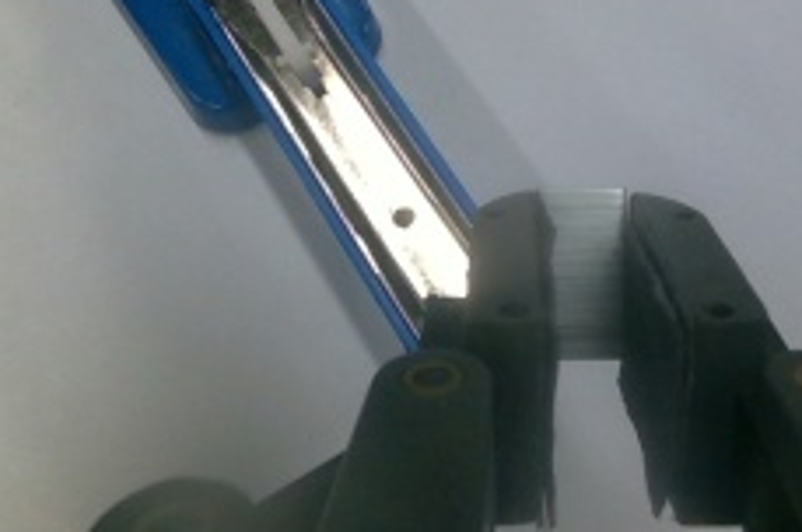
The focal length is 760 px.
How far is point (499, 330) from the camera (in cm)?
7.5
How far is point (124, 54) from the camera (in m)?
0.187
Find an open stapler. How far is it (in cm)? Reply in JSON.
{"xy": [246, 19], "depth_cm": 15.7}
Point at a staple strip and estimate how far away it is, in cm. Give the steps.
Location: (586, 267)
Opposite edges: (583, 190), (583, 358)
Apparent size = 358 - 190 = 168 px
True size ≈ 2.4 cm
Depth = focal length * true size / apparent size = 760 * 2.4 / 168 = 10.9 cm
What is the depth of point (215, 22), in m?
0.156
